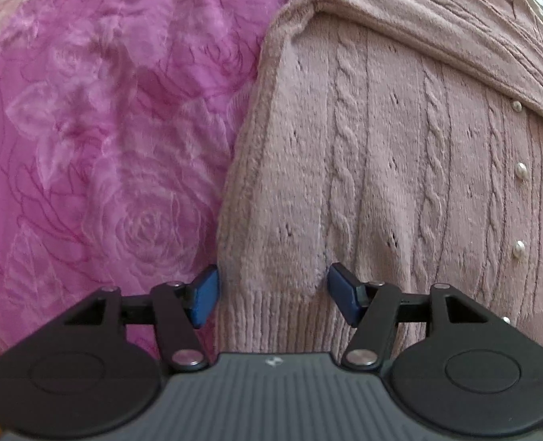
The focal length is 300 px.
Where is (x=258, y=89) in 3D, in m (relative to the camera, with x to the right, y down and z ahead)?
(-0.008, -0.076, 0.160)

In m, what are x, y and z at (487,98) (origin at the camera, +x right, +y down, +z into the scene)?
(0.193, -0.105, 0.196)

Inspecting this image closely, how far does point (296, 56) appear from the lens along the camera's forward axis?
170 millimetres

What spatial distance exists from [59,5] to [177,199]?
0.215m

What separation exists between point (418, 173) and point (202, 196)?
140mm

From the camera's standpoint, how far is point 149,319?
0.300 ft

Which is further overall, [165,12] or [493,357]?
[165,12]

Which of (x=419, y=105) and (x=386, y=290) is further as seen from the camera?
(x=419, y=105)

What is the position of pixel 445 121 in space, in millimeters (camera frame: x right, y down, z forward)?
(132, -73, 188)

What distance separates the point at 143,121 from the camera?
0.161 m

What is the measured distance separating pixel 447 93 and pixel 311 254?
0.171 m

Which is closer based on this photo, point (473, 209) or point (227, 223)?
point (227, 223)

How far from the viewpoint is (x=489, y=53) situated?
0.626ft

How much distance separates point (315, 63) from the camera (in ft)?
0.574

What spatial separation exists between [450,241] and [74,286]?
0.818 feet

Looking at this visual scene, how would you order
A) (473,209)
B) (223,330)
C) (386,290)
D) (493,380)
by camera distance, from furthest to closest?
(473,209) > (223,330) > (386,290) > (493,380)

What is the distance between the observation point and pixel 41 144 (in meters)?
0.149

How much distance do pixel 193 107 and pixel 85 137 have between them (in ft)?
0.245

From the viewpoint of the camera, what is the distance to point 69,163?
0.155 m

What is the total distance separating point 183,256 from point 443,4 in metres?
0.314

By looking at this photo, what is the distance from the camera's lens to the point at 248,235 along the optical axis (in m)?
0.155

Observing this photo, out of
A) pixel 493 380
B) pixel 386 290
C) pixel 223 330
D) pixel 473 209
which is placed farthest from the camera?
pixel 473 209

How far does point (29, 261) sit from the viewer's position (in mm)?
145
